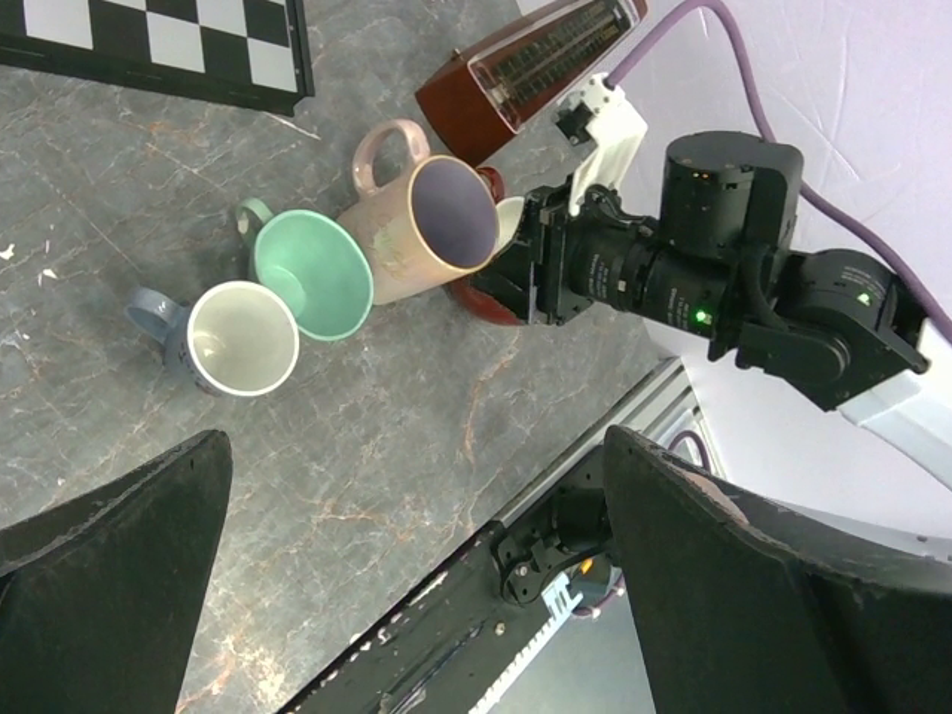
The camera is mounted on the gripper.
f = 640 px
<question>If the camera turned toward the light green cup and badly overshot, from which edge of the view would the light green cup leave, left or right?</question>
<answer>Right.</answer>
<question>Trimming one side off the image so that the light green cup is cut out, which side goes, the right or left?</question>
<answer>Left.</answer>
